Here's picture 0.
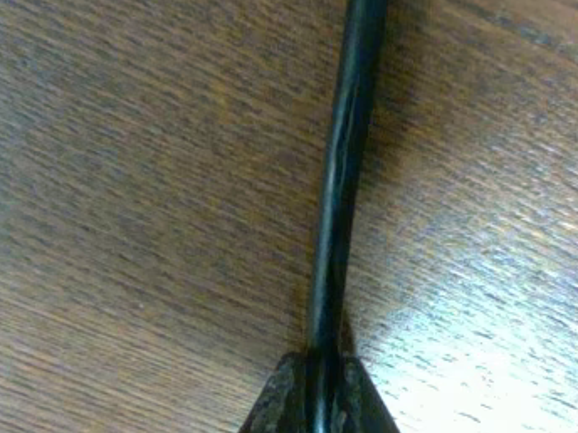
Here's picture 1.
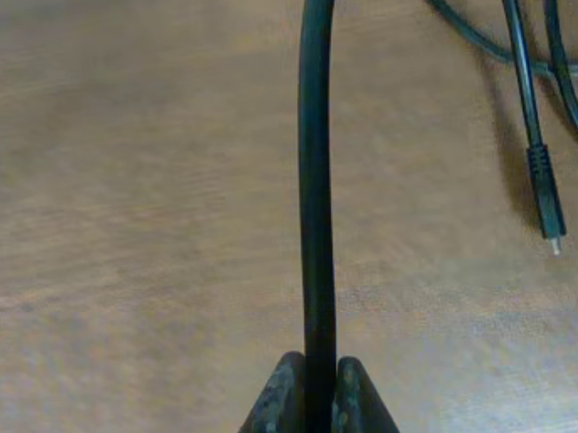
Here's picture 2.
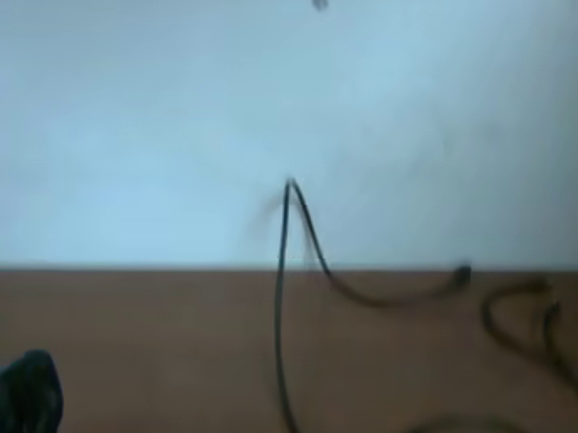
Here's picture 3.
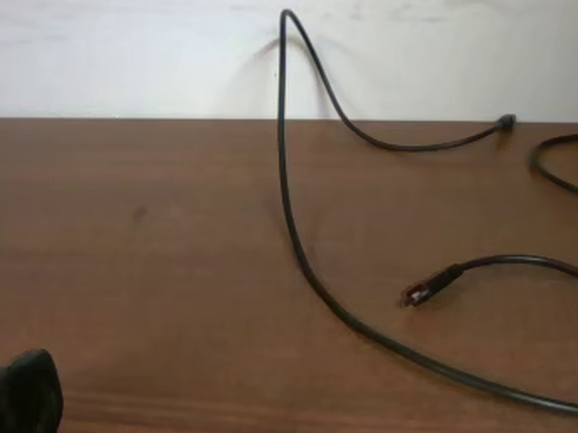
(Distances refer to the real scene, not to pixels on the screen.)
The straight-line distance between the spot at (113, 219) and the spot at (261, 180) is 0.132 m.
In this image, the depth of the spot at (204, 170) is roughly 0.528 m.
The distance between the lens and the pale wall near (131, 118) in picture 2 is 0.660 m.
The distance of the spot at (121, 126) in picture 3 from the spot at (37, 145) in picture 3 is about 0.088 m.
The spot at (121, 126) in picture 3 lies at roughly 0.623 m from the camera.
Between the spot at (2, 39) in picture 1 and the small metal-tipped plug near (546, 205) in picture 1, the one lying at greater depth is the spot at (2, 39) in picture 1.
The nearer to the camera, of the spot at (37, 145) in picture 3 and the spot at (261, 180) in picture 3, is the spot at (261, 180) in picture 3.
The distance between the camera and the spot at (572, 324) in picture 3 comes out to 0.333 m.
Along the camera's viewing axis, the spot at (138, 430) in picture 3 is 0.292 m out.
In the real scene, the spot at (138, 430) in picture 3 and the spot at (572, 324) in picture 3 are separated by 0.260 m, point to point.
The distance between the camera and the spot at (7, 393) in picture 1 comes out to 0.257 m.
